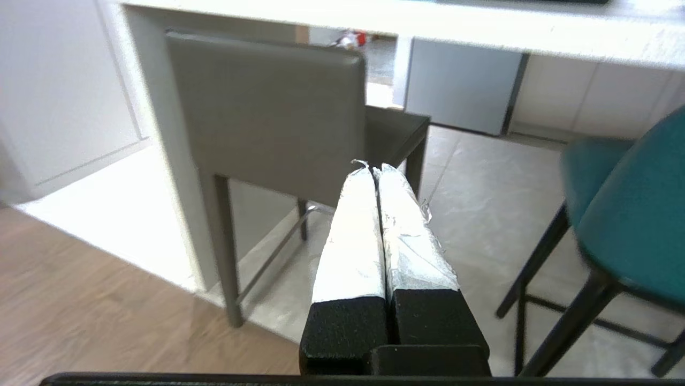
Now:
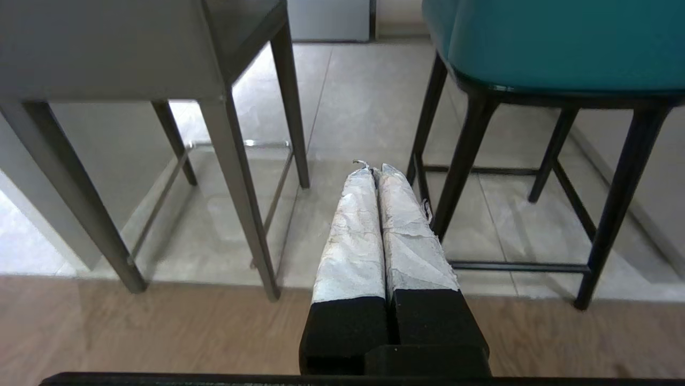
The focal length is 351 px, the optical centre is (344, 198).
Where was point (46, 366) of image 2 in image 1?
[155, 363]
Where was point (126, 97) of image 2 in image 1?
[284, 192]
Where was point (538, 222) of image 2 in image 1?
out of view
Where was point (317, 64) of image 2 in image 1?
[442, 149]
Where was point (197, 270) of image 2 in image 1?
[286, 324]
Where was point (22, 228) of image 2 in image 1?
[171, 237]
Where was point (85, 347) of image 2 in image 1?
[185, 359]
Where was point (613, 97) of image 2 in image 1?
out of view
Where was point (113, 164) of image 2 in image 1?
[249, 209]
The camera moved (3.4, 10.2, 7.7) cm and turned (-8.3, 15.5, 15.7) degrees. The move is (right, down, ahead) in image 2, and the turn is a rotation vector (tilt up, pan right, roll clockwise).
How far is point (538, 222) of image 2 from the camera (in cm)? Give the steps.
Same point in image 1: out of view, so can't triangulate
Depth ~ 103.2 cm
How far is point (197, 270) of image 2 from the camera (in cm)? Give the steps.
Same point in image 1: (286, 324)
Lens distortion: small
Corrected for the turn = (286, 324) rotated by (8.3, -15.5, -15.7) degrees = (219, 300)
Shift in y = 300 - 270 = 30 px
Pixels from centre = 300 - 198 = 102 px
Depth = (focal length * move down - pixels from centre * move ahead) / shift = (351 * 10.2 - 102 * 7.7) / 30 = (3580.2 - 785.4) / 30 = 2794.8 / 30 = 93.2 cm
